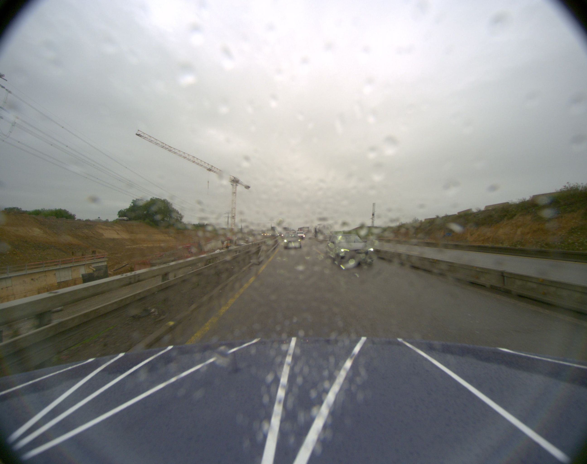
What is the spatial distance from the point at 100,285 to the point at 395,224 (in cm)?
5953

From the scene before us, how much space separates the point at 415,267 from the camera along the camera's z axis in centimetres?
838

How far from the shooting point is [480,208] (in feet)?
86.7

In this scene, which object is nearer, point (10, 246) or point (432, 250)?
point (432, 250)

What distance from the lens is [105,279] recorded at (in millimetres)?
40265

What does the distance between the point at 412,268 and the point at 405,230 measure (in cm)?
3258

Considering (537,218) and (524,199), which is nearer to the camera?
(537,218)

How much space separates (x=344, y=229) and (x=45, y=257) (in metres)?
73.8

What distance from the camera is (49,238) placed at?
48.3m

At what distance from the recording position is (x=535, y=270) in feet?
26.2

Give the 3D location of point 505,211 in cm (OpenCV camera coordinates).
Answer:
(2068, -229, 2025)

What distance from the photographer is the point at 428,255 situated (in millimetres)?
12969

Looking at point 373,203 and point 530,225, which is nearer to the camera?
point 530,225

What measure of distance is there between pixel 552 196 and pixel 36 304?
197 ft

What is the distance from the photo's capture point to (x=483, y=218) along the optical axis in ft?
74.9

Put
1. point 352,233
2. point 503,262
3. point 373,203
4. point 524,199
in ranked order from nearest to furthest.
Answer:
point 503,262 → point 524,199 → point 352,233 → point 373,203

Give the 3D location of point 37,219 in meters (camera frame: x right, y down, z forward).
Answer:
(-62.94, -3.64, 50.37)

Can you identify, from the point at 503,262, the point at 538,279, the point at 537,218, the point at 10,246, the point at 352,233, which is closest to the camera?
the point at 538,279

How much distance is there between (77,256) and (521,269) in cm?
6017

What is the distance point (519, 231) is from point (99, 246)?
8829cm

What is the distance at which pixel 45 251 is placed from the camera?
116 ft

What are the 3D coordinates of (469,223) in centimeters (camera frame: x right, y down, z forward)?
(2159, -131, 2548)

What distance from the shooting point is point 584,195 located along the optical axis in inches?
566
